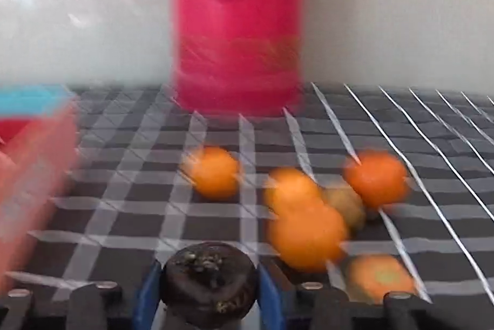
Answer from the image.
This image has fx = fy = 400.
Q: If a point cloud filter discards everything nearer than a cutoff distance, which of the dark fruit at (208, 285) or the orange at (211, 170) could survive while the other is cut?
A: The orange
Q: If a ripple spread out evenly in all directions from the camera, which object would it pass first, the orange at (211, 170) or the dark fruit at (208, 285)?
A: The dark fruit
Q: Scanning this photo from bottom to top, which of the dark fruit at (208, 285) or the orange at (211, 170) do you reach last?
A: The orange
